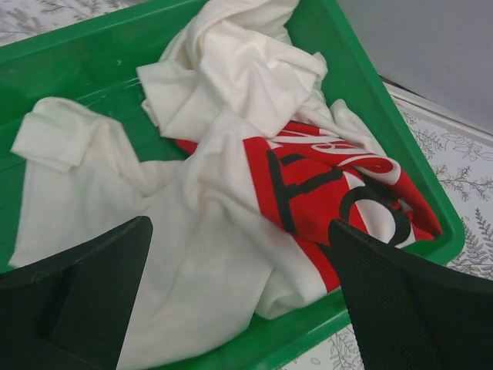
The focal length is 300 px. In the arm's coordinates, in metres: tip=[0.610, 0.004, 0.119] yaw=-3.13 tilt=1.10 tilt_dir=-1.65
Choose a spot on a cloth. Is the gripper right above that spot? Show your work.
Cloth: at (240, 212)
Spot straight below the gripper: (226, 231)
Offset right in the picture ~ 0.006 m
Offset up in the picture ~ 0.010 m
Picture right, in the arm's axes = (cos(yaw), sin(yaw)) = (cos(-3.13), sin(-3.13)) = (-1.000, -0.012)
Picture up, in the arm's axes = (-sin(yaw), cos(yaw)) = (0.012, -1.000)
Move = offset right * picture right + offset up * picture up = 0.006 * (-1.000, -0.012) + 0.010 * (0.012, -1.000) = (-0.006, -0.010) m
New position = tip + move = (0.610, 0.004) + (-0.006, -0.010) = (0.604, -0.006) m
Distance to move = sqrt((-0.006)**2 + (-0.010)**2) = 0.012 m
Lined up (within 0.02 m)? 0.012 < 0.02, so yes
